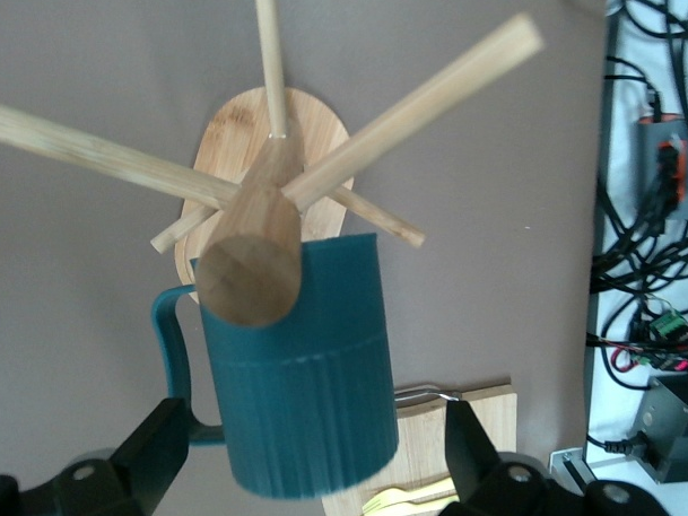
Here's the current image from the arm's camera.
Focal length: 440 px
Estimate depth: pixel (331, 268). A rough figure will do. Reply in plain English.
Estimated at 12 centimeters.
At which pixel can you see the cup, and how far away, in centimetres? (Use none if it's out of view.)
(301, 369), 12 centimeters
